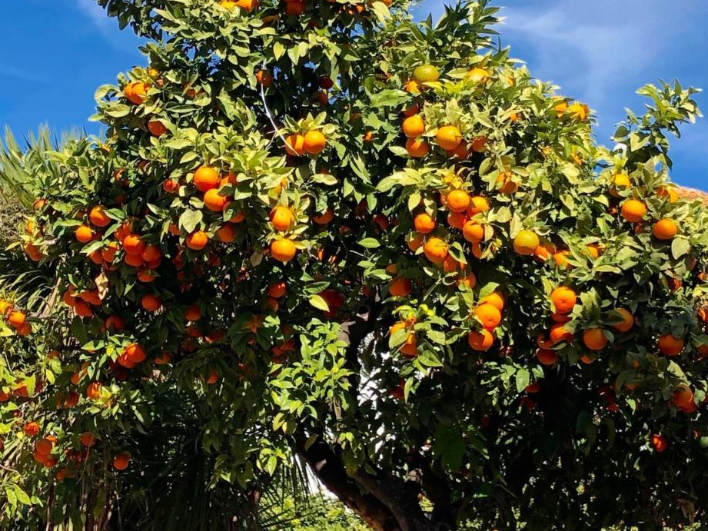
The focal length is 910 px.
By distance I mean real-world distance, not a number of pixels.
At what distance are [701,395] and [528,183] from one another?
0.88m

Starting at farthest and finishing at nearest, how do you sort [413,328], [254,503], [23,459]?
[254,503] > [23,459] > [413,328]

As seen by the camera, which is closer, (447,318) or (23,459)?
(447,318)

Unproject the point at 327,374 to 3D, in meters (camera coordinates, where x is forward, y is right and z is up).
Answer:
(2.92, -0.09, -0.35)

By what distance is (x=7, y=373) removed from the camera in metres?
3.93

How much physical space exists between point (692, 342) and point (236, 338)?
1407mm

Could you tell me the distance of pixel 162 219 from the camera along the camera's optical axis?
9.50 ft

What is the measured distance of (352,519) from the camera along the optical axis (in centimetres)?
813

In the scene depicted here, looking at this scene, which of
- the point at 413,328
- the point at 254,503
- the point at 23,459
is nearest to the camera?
the point at 413,328

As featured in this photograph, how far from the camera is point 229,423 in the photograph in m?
3.28

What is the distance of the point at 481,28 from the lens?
335 cm

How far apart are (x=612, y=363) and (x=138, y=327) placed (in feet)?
5.43

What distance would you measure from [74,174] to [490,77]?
59.5 inches

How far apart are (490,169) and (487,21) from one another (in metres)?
0.85

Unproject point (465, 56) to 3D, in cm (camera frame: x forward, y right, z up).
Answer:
(335, 41, 77)

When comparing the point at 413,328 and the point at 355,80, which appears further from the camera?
the point at 355,80

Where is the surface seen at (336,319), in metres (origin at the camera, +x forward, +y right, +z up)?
(3.36, -0.07, -0.20)

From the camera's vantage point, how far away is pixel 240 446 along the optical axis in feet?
10.4

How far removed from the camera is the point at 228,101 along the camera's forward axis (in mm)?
2963

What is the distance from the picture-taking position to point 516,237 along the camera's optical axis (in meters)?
2.68

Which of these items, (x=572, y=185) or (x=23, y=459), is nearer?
(x=572, y=185)

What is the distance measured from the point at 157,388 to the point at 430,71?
5.40 ft

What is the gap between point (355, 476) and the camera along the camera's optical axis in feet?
12.2
